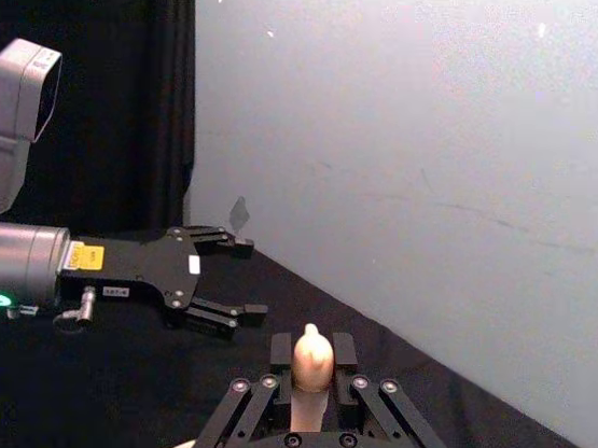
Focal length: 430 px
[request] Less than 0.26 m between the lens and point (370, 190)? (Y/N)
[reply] N
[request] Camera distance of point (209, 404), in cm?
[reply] Maybe 37.8 cm.
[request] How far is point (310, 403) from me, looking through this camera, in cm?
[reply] It's roughly 15.4 cm from the lens.
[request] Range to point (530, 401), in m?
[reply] Maybe 0.424 m.
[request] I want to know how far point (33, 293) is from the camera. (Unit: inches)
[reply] About 11.2 in.
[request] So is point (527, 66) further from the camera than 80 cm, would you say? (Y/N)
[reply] N
